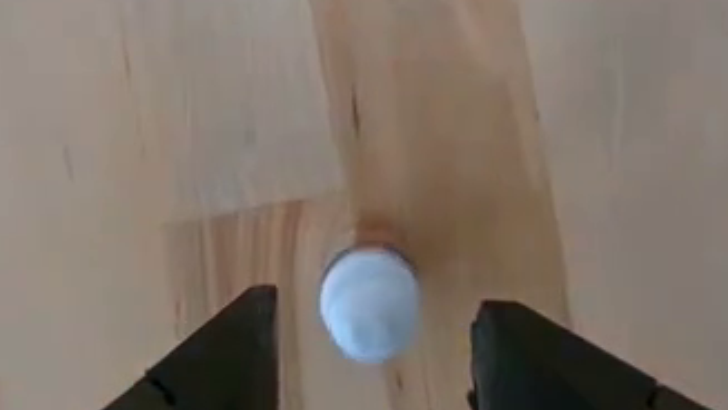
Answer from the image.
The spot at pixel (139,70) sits 155 mm from the camera.
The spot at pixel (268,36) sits 155 mm from the camera.
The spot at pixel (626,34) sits 156 mm from the camera.
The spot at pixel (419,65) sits 156 mm from the camera.
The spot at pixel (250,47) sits 155 mm from the camera.
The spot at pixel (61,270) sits 160 mm from the camera.
